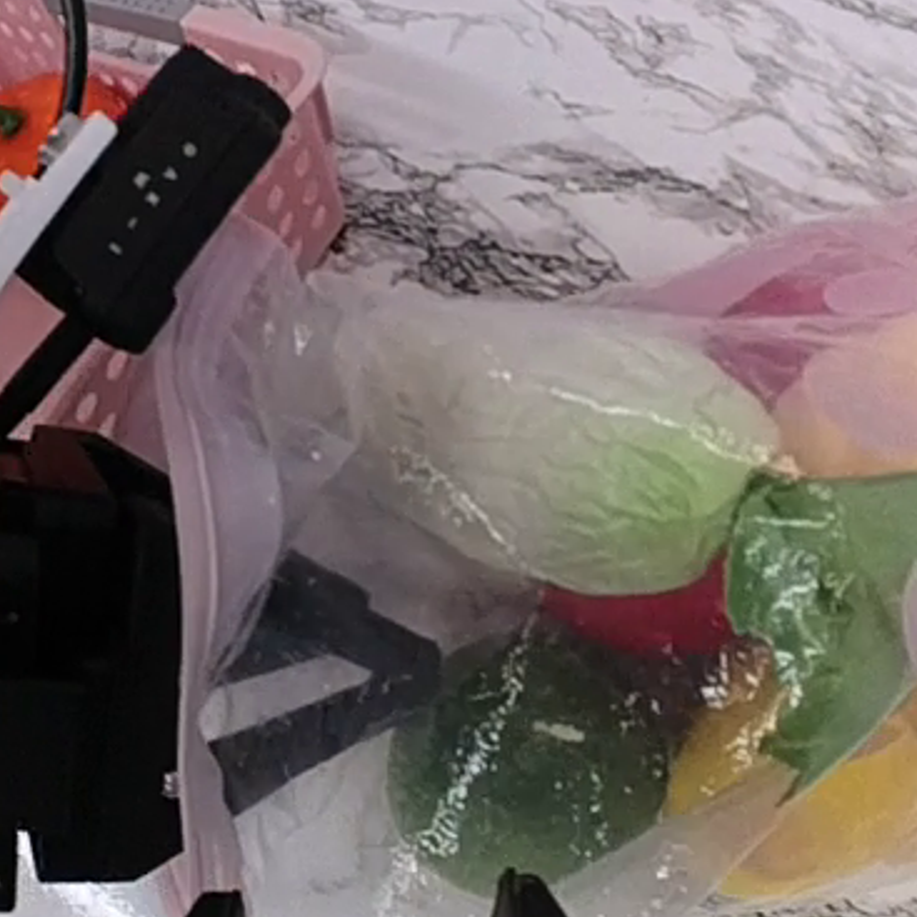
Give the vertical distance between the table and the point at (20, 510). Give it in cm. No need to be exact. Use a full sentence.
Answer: The point at (20, 510) is 16 centimetres above the table.
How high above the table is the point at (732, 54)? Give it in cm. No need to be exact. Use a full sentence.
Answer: The point at (732, 54) is 0 centimetres above the table.
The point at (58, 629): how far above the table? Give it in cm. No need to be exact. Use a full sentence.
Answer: The point at (58, 629) is 15 centimetres above the table.
